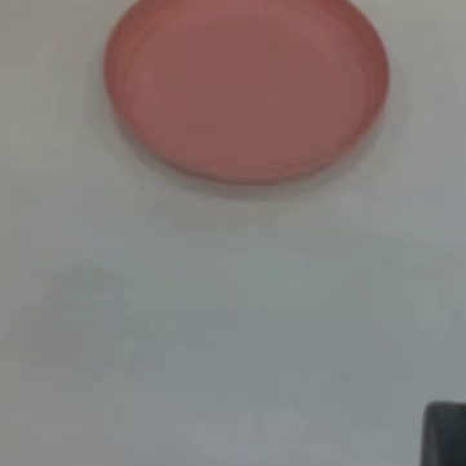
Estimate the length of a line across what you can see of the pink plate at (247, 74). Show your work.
True span ~ 20.3 cm
Edges: (105, 75), (387, 75)
Span in pixels = 387 - 105 = 282 px
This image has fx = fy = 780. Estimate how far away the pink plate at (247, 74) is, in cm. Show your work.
Depth = focal length * true span / span in pixels = 780 * 20.3 / 282 = 56.1 cm
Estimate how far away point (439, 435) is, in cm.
11.3
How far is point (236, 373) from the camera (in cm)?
46.1
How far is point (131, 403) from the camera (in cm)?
44.9
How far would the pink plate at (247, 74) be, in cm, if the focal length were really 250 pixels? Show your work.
Depth = focal length * true span / span in pixels = 250 * 20.3 / 282 = 18.0 cm
